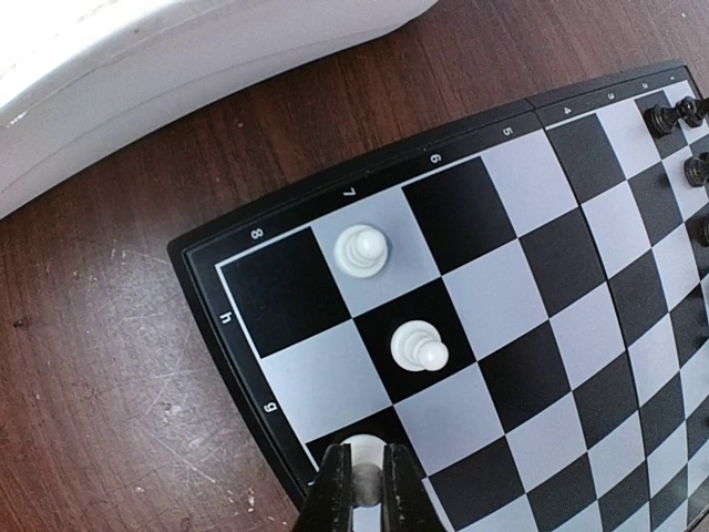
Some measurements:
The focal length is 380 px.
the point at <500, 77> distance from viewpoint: 14 centimeters
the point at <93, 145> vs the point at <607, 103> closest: the point at <93, 145>
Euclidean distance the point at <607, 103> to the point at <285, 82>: 14 centimeters
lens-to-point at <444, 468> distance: 12 centimeters
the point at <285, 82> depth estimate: 13 centimeters
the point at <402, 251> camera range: 12 centimeters
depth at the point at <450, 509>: 12 centimeters
